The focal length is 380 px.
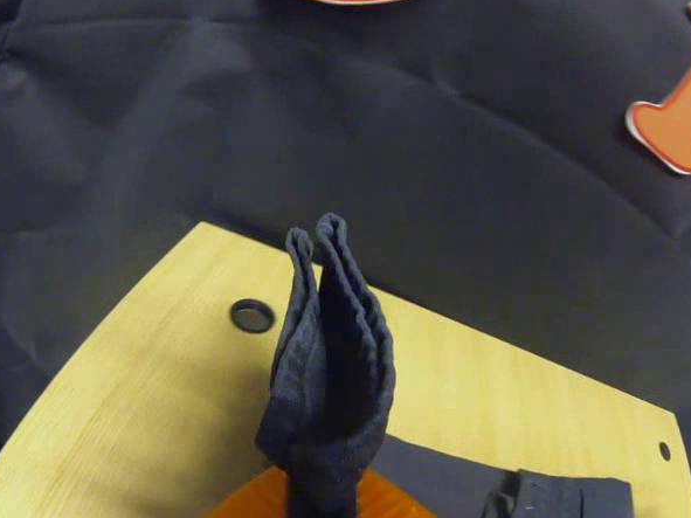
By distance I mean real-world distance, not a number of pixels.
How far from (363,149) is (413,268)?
17.6cm

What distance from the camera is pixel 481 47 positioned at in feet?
0.928

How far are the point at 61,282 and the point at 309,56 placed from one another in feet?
1.602

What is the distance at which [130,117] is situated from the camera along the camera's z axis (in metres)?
0.349

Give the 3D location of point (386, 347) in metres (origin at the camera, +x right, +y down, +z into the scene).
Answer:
(0.015, 0.037, 0.134)

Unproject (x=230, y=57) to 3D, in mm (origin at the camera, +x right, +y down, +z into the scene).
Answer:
(-109, -236, 317)

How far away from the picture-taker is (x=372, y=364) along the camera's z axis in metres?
0.131

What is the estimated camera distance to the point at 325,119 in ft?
1.143

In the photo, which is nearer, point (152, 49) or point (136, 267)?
point (152, 49)

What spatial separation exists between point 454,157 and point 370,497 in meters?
0.344

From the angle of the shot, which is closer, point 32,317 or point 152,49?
point 152,49

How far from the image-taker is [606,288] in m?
0.431

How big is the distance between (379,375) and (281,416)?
0.041 metres

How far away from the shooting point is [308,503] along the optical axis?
0.339ft

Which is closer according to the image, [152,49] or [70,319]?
[152,49]

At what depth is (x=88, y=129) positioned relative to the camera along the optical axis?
345 millimetres

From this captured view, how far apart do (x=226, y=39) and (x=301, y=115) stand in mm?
127

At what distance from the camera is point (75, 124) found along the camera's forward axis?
333mm

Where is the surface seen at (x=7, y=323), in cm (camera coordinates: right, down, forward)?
(-54.7, 9.2, 41.5)

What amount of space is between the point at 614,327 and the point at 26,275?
2.928 feet

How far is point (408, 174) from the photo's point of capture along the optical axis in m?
0.375
